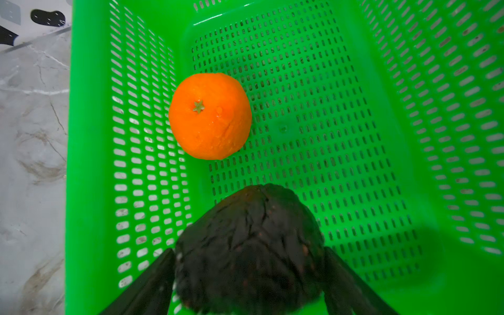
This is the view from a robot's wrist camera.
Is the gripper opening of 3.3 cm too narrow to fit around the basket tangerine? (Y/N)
Y
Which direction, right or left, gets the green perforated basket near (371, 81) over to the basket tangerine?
left
